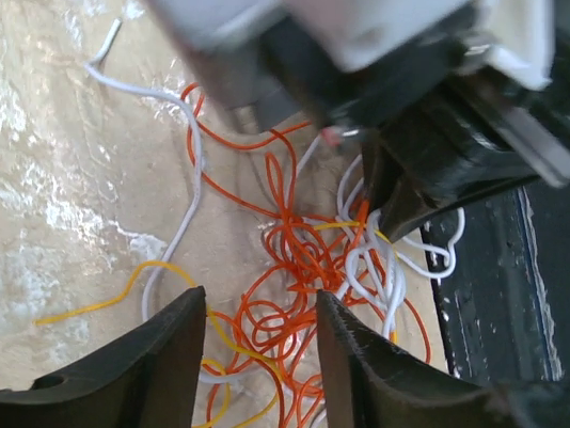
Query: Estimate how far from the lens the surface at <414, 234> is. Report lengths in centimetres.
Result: around 23 centimetres
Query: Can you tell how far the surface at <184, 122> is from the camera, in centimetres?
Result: around 20 centimetres
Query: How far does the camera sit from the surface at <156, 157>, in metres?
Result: around 0.19 metres
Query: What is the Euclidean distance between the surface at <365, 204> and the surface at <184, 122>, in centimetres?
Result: around 9 centimetres
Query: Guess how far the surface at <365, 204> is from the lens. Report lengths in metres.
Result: around 0.19 metres
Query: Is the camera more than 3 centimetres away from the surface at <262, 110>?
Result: yes
